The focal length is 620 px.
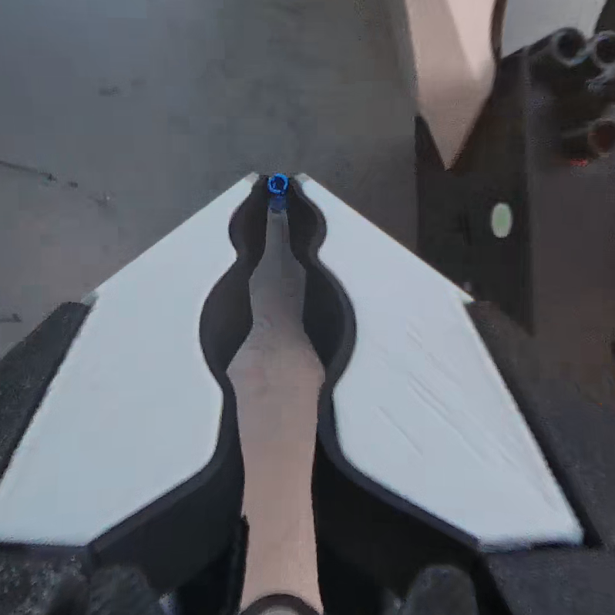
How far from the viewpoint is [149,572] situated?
2.81 inches

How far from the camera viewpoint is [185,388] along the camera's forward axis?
0.081 meters

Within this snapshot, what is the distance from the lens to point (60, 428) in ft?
0.249

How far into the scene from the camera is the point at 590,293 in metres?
0.125

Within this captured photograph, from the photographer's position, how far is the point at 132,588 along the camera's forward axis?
2.40 inches
